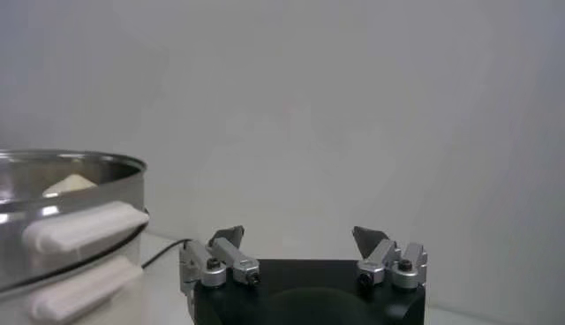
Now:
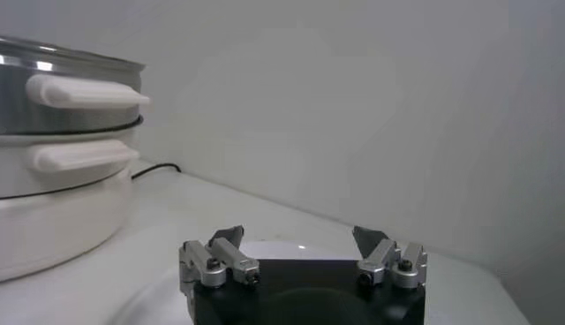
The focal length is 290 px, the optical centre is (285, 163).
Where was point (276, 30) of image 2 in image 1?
[276, 100]
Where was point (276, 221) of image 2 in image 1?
hidden
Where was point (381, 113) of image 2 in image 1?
[394, 173]
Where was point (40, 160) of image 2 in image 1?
[38, 310]
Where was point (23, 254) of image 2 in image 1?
out of view
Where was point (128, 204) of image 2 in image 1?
[141, 308]
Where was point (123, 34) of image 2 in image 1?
[132, 117]
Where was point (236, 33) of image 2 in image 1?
[237, 106]
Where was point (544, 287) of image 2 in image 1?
out of view
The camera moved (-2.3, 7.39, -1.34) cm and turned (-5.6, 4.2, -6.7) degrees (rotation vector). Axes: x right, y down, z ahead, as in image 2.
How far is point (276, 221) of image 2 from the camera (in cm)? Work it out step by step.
Match in image 1: hidden, so can't triangulate
Estimated depth ≈ 51.8 cm
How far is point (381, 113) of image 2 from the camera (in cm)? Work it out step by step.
Match in image 1: (394, 173)
Lens distortion: small
Corrected for the turn = (394, 173) rotated by (5.6, -4.2, 6.7) degrees = (370, 156)
Parallax in y = 156 - 113 = 43 px
Pixels from centre = 156 - 163 = -7 px
Depth = (focal length × move down - pixels from centre × move ahead) / parallax = (290 × 7.39 - (-7) × (-1.34)) / 43 = (2143.1 - 9.38) / 43 = 2133.72 / 43 = 49.6 cm
